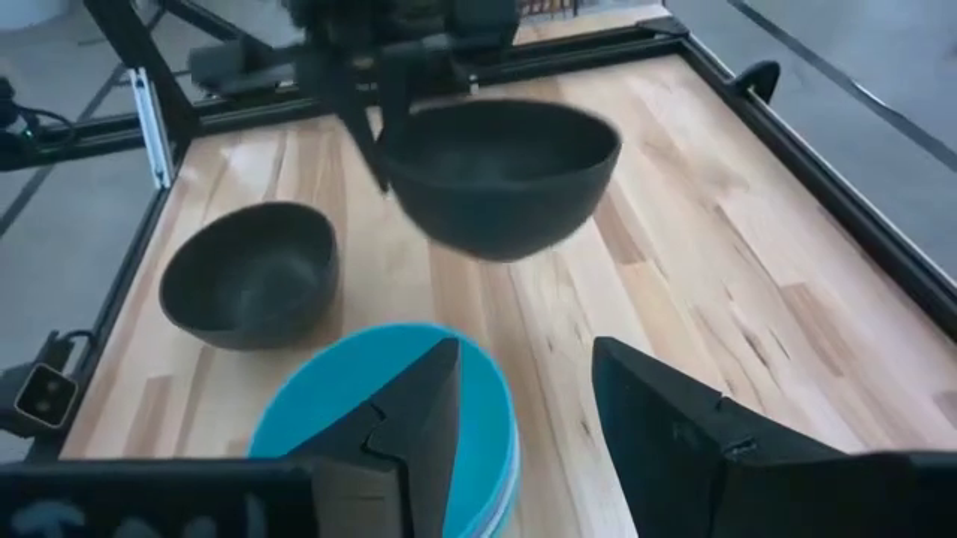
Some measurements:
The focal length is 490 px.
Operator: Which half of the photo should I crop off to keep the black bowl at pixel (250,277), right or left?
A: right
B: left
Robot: A
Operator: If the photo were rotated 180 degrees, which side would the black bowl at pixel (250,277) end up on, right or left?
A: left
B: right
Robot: B
